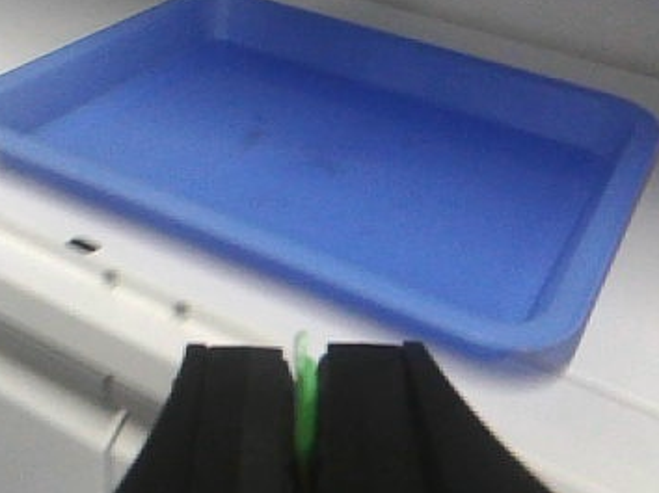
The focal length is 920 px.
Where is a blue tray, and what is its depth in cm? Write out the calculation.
Position in the image: (449, 192)
Opposite edges: (6, 73), (618, 245)
Span in pixels = √((618 - 6)² + (245 - 73)²) = 636 px
Real span ≈ 32.7 cm
Distance from the camera = focal length × real span / span in pixels = 920 × 32.7 / 636 = 47.3 cm
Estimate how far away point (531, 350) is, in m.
0.35
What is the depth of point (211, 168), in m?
0.49
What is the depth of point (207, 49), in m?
0.63
